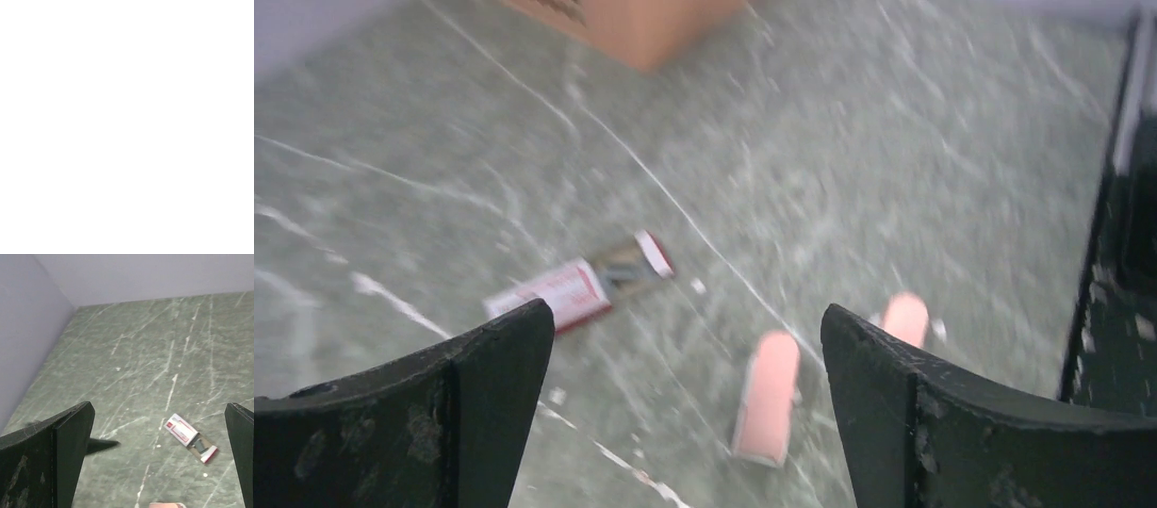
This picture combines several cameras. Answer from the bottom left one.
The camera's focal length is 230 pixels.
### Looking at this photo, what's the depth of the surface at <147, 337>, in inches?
26.0

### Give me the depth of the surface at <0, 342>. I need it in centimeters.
76.2

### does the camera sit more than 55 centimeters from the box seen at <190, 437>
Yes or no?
No

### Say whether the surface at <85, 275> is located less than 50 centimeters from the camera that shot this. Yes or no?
No

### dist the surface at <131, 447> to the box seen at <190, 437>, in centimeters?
13.8

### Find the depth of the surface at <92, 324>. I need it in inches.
32.7

